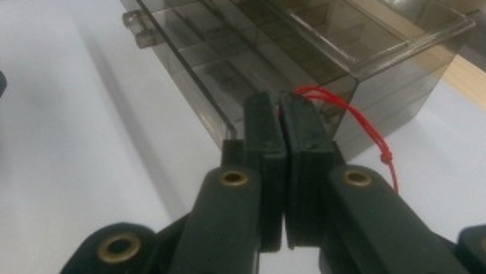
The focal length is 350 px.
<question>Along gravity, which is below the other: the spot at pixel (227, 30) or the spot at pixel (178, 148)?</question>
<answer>The spot at pixel (178, 148)</answer>
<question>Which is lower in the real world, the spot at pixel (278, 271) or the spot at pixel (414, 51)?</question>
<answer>The spot at pixel (278, 271)</answer>
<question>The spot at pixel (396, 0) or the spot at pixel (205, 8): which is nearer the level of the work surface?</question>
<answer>The spot at pixel (205, 8)</answer>
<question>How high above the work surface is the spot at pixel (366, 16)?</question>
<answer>0.074 metres</answer>
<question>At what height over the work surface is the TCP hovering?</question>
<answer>0.144 metres</answer>
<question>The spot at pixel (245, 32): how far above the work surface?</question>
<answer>0.076 metres</answer>
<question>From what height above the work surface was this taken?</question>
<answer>0.228 metres</answer>
